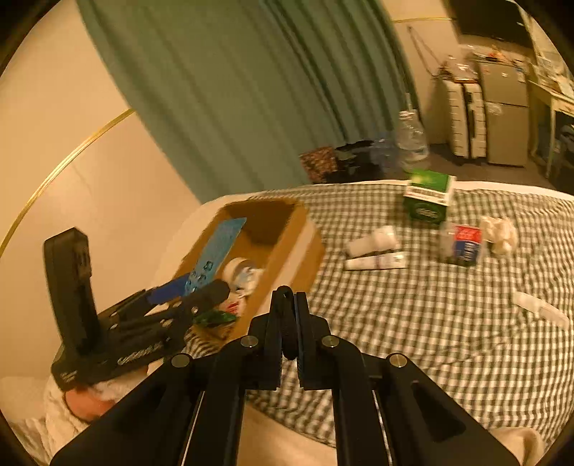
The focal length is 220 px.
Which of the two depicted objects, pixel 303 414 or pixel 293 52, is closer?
pixel 303 414

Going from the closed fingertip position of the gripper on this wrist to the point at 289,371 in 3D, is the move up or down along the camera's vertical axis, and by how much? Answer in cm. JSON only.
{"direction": "down", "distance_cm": 17.8}

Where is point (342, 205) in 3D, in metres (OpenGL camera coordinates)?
(0.133, 0.084, -0.514)

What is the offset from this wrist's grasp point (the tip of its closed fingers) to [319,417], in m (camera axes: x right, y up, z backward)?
(0.046, -0.218, -0.111)

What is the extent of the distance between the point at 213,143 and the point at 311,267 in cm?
89.1

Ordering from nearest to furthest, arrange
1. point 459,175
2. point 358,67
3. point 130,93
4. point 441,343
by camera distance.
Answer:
point 441,343, point 130,93, point 459,175, point 358,67

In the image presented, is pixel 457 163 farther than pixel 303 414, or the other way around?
pixel 457 163

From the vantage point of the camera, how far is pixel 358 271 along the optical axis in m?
0.40

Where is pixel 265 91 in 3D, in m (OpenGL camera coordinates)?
(-0.148, 1.011, -1.259)

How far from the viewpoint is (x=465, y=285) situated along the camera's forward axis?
26.9 centimetres

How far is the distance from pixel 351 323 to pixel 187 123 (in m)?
1.03

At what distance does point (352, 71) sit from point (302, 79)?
0.46 meters

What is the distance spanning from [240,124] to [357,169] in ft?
3.07

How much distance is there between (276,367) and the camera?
66mm

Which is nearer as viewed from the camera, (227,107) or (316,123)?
(227,107)

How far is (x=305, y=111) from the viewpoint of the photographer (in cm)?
165.5

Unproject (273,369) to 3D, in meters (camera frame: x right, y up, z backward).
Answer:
(-0.005, -0.044, -0.065)

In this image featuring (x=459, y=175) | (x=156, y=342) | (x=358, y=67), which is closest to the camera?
(x=156, y=342)

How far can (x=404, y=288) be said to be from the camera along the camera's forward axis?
1.085ft

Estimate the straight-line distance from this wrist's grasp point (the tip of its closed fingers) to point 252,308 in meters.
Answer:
0.17

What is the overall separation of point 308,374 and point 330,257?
39.3 centimetres

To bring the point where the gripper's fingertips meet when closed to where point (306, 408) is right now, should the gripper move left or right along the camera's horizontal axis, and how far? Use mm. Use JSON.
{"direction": "right", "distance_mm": 28}

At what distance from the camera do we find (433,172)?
0.34 m

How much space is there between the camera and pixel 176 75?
73.6cm

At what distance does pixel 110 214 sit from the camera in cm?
58.4

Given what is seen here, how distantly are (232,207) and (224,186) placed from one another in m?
0.66

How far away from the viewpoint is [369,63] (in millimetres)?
1301
